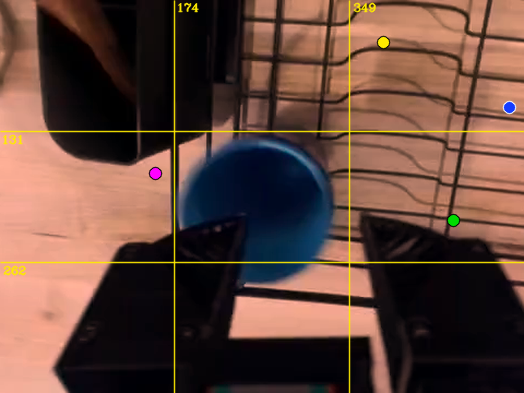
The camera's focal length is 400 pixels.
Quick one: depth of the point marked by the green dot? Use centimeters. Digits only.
32.3
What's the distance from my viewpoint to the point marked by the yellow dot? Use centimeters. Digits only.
29.6
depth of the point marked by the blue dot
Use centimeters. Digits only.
29.3
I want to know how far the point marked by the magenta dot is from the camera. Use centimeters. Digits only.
35.5
